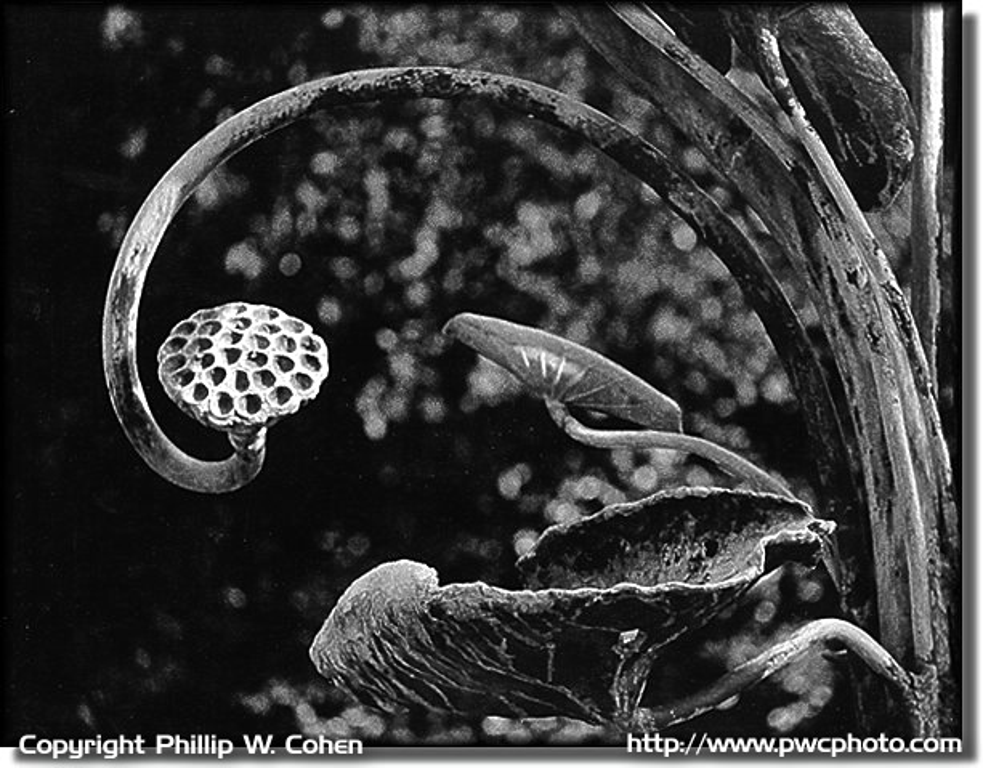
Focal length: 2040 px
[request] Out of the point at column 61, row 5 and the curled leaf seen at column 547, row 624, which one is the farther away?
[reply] the point at column 61, row 5
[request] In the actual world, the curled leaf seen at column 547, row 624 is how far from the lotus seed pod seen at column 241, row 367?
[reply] about 0.8 feet
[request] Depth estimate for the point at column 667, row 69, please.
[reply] about 4.3 feet
